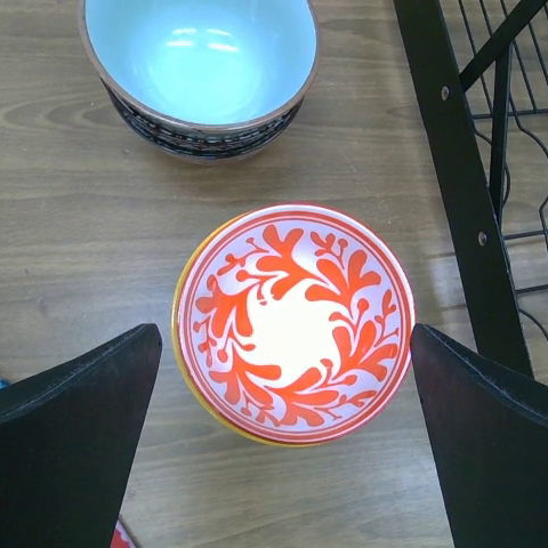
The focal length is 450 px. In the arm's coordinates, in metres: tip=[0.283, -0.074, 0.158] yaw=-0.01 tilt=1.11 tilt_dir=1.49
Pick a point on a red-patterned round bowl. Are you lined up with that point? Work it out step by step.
Red-patterned round bowl: pixel (293, 308)
Going straight down, the gripper lands at: (266, 356)
Gap right in the picture ≈ 0.016 m
Gap up in the picture ≈ 0.027 m
Picture right, in the arm's axes = (cos(yaw), sin(yaw)) = (cos(-0.01), sin(-0.01)) = (1.000, -0.010)
Picture up, in the arm's axes = (-sin(yaw), cos(yaw)) = (0.010, 1.000)
Move = gap right · picture right + gap up · picture up = 0.016 · (1.000, -0.010) + 0.027 · (0.010, 1.000) = (0.016, 0.027) m
Target = tip + move = (0.283, -0.074) + (0.016, 0.027) = (0.299, -0.047) m
Distance to move = √(0.016² + 0.027²) = 0.031 m
Lined up (within 0.02 m)? 0.031 ≥ 0.02, so no
